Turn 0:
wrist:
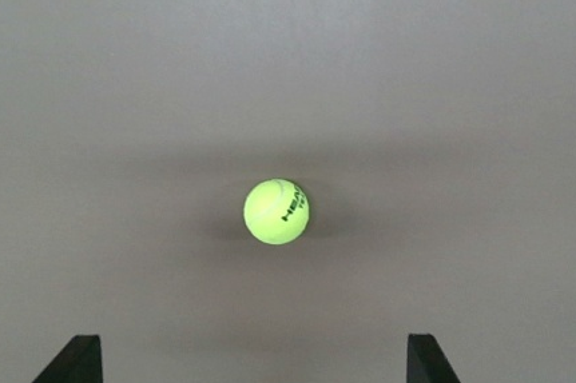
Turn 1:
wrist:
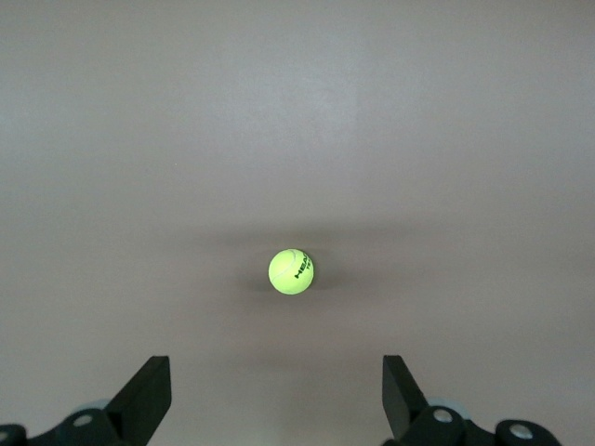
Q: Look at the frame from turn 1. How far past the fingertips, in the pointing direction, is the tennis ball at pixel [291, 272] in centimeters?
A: 31.5
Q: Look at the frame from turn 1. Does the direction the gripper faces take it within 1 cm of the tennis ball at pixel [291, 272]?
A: no
